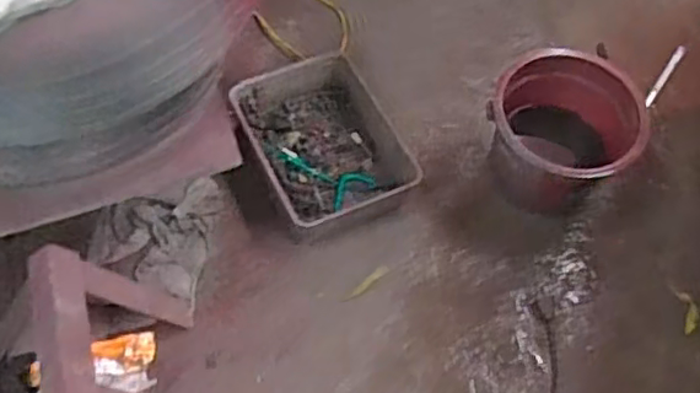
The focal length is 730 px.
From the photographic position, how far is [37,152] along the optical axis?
107.9 centimetres

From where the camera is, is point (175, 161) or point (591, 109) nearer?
point (175, 161)

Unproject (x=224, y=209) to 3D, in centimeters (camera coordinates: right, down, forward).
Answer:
(-25.0, 2.6, 145.0)

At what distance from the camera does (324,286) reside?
142.7 centimetres

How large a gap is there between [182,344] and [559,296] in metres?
0.711

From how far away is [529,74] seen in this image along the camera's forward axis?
145.2 cm

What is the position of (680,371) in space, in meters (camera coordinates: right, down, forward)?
(0.615, 0.325, 1.360)

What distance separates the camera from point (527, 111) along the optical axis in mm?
1463

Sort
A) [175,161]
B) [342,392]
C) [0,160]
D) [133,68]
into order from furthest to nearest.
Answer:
[342,392] > [175,161] > [0,160] > [133,68]

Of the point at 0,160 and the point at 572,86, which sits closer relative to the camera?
the point at 0,160

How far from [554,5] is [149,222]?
118.1 cm

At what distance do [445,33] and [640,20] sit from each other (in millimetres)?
850

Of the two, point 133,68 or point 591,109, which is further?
point 591,109

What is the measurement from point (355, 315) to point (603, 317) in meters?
0.474

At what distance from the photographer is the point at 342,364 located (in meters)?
1.371

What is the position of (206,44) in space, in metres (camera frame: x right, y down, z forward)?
(-0.191, -0.203, 0.977)

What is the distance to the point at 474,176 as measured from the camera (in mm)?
1578

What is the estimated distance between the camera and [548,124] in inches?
57.85

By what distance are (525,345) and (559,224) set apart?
287 mm

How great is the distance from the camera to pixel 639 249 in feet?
4.689

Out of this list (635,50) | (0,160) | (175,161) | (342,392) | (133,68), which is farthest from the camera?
(635,50)

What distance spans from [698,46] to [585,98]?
3.766 ft

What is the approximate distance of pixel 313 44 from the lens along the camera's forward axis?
5.491 feet
